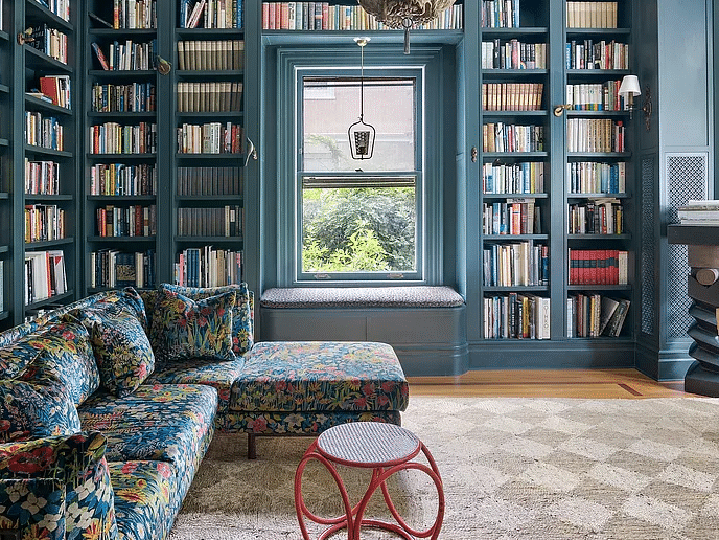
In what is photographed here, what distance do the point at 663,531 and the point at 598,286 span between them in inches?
100

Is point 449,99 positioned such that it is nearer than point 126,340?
No

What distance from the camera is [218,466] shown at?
2.93 m

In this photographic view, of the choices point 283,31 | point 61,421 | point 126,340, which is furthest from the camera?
point 283,31

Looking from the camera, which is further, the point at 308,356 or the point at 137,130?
the point at 137,130

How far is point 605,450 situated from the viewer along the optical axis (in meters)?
3.20

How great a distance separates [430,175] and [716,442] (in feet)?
8.72

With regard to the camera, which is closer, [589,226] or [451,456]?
[451,456]

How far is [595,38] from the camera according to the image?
467 centimetres

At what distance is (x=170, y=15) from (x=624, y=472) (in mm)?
4021

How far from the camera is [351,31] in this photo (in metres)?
4.37

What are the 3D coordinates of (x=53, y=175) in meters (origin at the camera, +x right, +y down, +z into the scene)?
(-2.06, -0.64, 4.03)

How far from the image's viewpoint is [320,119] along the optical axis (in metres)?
4.96

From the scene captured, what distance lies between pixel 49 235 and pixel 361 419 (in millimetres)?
2460

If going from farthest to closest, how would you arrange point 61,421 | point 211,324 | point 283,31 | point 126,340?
point 283,31
point 211,324
point 126,340
point 61,421

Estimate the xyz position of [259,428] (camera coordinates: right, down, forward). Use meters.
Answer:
(-0.47, 0.73, 2.95)

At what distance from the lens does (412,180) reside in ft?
16.4

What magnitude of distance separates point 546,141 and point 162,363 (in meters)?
3.16

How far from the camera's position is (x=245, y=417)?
9.65 feet

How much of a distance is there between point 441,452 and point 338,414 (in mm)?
585

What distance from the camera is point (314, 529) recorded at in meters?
2.38

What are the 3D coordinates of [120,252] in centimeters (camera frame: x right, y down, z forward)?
(-179, -13, 454)

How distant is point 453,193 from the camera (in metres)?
4.97
